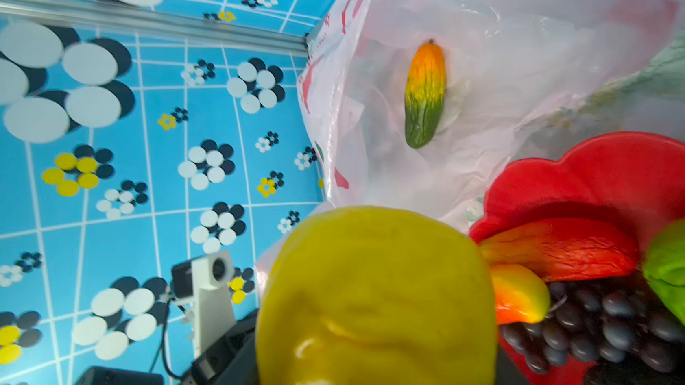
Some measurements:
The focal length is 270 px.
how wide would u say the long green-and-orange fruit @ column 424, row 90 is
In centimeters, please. 4.8 cm
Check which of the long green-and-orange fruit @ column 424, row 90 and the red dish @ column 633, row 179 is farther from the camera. the long green-and-orange fruit
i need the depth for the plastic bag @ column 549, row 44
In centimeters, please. 26.3 cm
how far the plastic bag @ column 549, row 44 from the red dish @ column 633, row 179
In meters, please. 0.135 m
